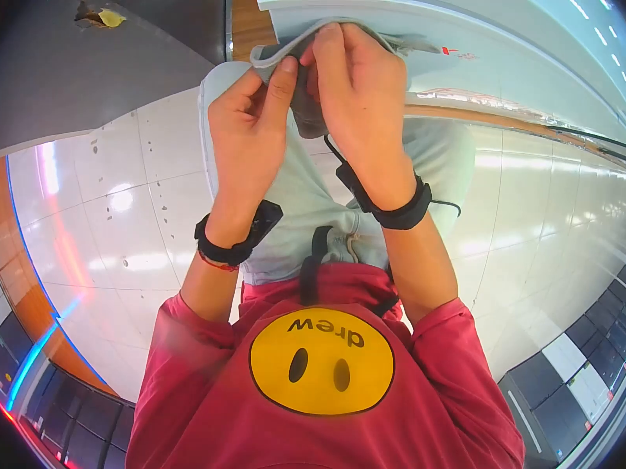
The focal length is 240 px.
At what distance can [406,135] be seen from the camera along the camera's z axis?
538 millimetres

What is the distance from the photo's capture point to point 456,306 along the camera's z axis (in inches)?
10.52

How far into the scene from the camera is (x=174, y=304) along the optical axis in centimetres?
28.6

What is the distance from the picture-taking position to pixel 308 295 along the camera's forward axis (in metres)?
0.41

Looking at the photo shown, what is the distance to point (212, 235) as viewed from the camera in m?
0.23

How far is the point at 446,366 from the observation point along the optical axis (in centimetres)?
21.0

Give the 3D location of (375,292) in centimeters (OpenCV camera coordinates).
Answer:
(12.4, 11.5, 45.6)

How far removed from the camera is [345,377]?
225 mm

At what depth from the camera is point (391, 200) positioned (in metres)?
0.21

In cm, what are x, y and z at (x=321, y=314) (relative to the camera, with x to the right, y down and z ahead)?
(1.2, 11.8, 33.9)

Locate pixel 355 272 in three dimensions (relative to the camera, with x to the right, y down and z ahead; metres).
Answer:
(0.082, 0.074, 0.460)

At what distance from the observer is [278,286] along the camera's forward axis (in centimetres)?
45.1
